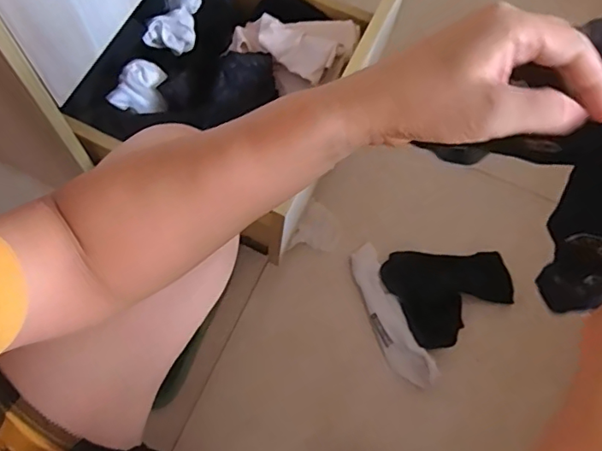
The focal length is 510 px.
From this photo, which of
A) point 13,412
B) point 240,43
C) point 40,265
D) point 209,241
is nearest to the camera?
point 40,265

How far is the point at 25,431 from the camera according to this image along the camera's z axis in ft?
1.241

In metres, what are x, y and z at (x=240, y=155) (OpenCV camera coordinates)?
(-0.034, -0.040, 0.291)

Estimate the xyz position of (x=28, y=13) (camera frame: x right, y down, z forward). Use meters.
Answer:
(-0.245, -0.192, 0.446)

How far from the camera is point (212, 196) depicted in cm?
30.3

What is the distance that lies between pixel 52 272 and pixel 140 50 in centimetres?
49.6

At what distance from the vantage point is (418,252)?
81.7 centimetres

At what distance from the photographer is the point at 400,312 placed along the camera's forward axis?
2.588 ft

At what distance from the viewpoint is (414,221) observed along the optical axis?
818 mm

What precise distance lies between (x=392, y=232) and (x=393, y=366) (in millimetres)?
205

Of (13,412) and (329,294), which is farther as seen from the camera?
(329,294)

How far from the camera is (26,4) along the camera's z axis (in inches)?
17.26

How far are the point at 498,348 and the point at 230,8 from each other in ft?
2.116

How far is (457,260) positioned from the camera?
2.664ft

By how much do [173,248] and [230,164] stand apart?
0.220ft

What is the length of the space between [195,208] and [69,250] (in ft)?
0.256

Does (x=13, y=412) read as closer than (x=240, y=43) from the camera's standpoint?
Yes

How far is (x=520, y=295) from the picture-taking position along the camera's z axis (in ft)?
2.636

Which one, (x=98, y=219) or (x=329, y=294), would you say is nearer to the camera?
(x=98, y=219)

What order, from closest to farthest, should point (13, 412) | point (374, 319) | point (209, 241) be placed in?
point (209, 241), point (13, 412), point (374, 319)

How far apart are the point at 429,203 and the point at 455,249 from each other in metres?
0.081

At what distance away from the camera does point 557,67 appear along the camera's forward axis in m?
0.276

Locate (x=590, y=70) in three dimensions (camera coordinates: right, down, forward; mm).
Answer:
(146, -79, 274)
